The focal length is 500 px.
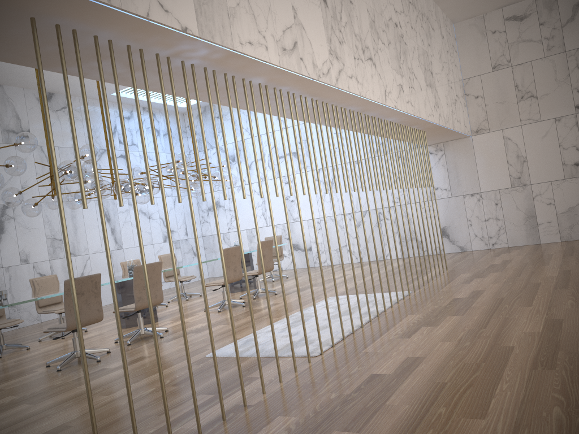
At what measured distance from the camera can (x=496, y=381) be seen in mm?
3263

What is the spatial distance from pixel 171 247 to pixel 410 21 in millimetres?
6338

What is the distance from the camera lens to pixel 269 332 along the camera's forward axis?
577 centimetres

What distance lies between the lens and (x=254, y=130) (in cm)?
1382

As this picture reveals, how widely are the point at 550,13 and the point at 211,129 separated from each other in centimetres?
891

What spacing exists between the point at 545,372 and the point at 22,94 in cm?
1113

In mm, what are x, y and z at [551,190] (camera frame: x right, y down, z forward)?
(5344, -549, 10247)

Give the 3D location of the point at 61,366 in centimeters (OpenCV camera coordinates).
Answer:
(-255, 167, 561)

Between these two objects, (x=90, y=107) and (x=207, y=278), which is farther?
(x=207, y=278)

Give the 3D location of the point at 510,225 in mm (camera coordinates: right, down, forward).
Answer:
(4713, 187, 10676)

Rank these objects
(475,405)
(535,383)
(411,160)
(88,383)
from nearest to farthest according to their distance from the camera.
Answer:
(88,383), (475,405), (535,383), (411,160)

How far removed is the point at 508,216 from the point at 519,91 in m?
2.61

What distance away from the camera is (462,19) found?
10.8 m

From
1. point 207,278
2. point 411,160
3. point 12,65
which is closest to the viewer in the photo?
point 411,160

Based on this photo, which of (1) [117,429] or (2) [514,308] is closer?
(1) [117,429]

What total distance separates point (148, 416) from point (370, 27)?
495 centimetres

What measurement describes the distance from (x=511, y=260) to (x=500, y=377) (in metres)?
5.86

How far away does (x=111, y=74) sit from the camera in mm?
3651

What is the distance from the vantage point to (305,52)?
451 cm

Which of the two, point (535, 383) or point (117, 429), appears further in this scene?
point (117, 429)

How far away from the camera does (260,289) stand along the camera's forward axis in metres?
9.18

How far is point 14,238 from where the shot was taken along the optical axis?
10158 millimetres

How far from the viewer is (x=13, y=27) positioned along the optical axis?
2.71 metres
